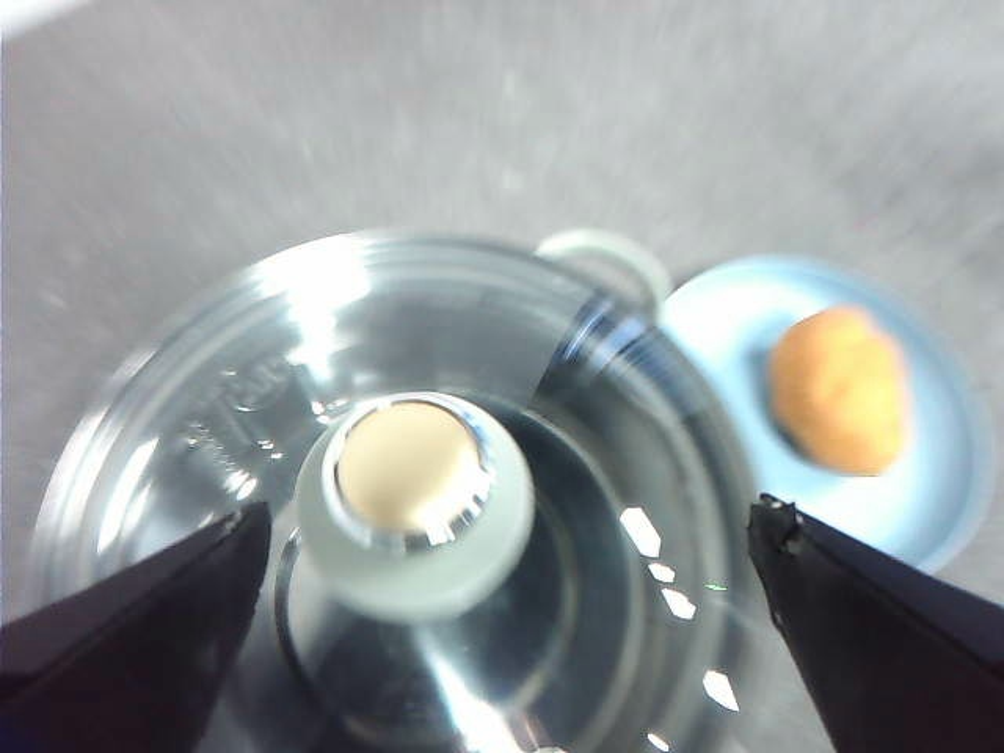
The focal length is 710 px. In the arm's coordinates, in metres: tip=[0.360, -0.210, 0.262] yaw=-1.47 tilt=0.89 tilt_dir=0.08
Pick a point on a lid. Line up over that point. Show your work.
Lid: pixel (570, 509)
Spot straight below the gripper: (499, 681)
Gap right in the picture ~ 0.033 m
Gap up in the picture ~ 0.076 m
Picture right, in the arm's axes = (cos(yaw), sin(yaw)) = (cos(-1.47), sin(-1.47)) = (0.101, -0.995)
Picture up, in the arm's axes = (-sin(yaw), cos(yaw)) = (0.995, 0.101)
Move = gap right * picture right + gap up * picture up = 0.033 * (0.101, -0.995) + 0.076 * (0.995, 0.101) = (0.079, -0.025) m
New position = tip + move = (0.360, -0.210) + (0.079, -0.025) = (0.439, -0.235) m
Length of the move = sqrt(0.079**2 + (-0.025)**2) = 0.083 m
Lined up to begin with (within 0.02 m)? 0.083 >= 0.02, so no
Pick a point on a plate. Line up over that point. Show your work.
Plate: pixel (918, 510)
Spot straight below the gripper: (499, 681)
Gap right in the picture ~ 0.229 m
Gap up in the picture ~ 0.092 m
Picture right, in the arm's axes = (cos(yaw), sin(yaw)) = (cos(-1.47), sin(-1.47)) = (0.101, -0.995)
Picture up, in the arm's axes = (-sin(yaw), cos(yaw)) = (0.995, 0.101)
Move = gap right * picture right + gap up * picture up = 0.229 * (0.101, -0.995) + 0.092 * (0.995, 0.101) = (0.115, -0.219) m
New position = tip + move = (0.360, -0.210) + (0.115, -0.219) = (0.475, -0.429) m
Length of the move = sqrt(0.115**2 + (-0.219)**2) = 0.247 m
Lined up to begin with (within 0.02 m)? 0.247 >= 0.02, so no
